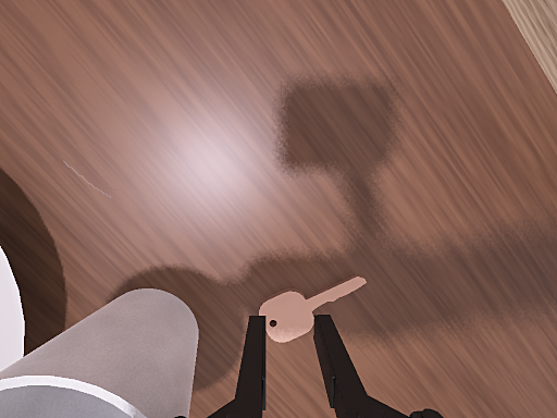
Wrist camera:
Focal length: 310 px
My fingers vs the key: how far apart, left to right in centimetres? Right: 0.8cm
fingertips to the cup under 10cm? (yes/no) Yes
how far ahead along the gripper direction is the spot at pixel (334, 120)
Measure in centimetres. 3.5cm
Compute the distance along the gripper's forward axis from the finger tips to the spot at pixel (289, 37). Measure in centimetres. 3.6cm
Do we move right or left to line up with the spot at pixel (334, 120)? Right
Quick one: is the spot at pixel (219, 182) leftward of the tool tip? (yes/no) Yes
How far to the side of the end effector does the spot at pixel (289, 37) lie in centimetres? Right: 0.2cm
